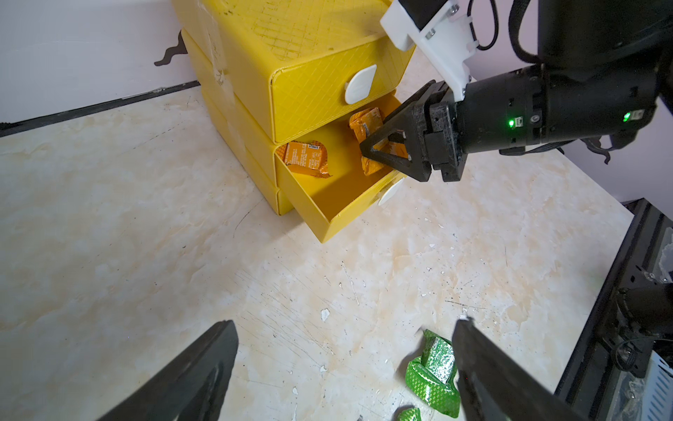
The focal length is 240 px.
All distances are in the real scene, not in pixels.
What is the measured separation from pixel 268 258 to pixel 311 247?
6.0 centimetres

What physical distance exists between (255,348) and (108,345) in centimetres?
15.0

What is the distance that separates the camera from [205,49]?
0.23 meters

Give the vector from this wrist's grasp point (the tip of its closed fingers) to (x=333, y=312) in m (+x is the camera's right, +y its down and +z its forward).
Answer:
(-0.007, 0.085, 0.213)

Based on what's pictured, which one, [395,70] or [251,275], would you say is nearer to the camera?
[395,70]

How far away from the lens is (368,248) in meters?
0.36

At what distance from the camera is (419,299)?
339 mm

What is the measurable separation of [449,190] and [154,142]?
0.51 metres

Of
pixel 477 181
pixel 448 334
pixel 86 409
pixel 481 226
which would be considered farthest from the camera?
pixel 477 181

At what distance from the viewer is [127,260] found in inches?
11.33

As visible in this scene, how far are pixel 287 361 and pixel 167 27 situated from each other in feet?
1.70

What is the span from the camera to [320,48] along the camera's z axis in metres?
0.19

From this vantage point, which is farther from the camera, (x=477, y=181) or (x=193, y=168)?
(x=477, y=181)

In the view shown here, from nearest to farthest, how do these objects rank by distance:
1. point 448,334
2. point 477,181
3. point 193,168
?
point 448,334, point 193,168, point 477,181

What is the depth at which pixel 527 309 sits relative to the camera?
0.37 meters

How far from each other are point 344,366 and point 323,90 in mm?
288

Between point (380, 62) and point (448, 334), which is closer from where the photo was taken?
point (380, 62)

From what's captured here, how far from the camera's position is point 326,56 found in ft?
0.61

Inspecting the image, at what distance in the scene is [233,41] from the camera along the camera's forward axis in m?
0.18

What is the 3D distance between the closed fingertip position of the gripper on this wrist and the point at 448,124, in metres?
0.17

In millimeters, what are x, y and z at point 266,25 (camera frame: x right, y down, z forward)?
(-58, -132, 188)

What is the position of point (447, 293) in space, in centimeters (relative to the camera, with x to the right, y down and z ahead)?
(16.2, 12.7, 35.1)

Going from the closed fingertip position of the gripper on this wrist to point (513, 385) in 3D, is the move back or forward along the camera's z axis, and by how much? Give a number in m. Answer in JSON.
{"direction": "back", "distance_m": 0.031}

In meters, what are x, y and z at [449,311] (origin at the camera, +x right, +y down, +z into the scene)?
(0.159, 0.148, 0.339)

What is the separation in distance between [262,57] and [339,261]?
0.831 ft

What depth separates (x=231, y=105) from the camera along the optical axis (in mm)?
257

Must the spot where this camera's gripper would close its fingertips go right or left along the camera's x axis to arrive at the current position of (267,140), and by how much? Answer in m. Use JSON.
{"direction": "left", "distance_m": 0.068}
